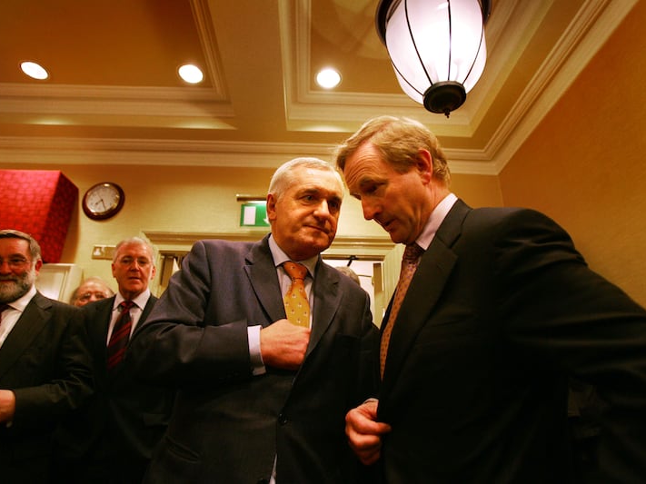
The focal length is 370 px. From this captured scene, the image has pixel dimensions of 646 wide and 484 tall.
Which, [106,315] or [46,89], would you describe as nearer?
[106,315]

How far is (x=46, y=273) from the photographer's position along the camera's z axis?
342 cm

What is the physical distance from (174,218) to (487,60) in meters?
3.24

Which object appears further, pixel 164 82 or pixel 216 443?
pixel 164 82

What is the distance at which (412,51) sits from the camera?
1567mm

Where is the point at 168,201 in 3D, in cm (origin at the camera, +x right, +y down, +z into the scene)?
(-162, -43, 386)

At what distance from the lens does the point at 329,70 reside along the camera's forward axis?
324 centimetres

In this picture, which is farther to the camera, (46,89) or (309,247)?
(46,89)

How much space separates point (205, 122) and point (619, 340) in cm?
377

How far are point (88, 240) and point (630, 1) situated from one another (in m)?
4.66

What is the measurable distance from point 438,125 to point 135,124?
9.91ft

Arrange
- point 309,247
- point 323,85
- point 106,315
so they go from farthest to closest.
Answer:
point 323,85, point 106,315, point 309,247

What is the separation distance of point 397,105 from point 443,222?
297 cm

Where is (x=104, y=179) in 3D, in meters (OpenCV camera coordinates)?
(-2.33, -0.67, 3.91)

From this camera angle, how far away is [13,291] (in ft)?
6.65

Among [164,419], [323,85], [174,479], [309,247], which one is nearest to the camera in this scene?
[174,479]

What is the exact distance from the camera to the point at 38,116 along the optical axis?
3.66m

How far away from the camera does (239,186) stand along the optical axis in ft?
12.9

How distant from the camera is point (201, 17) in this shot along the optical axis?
8.79 ft

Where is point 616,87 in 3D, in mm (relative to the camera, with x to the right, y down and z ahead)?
(1862, -980, 2355)

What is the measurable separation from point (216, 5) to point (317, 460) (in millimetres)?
2617

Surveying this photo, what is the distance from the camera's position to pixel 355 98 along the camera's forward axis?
3.61 metres

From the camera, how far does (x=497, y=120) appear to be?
3477 millimetres
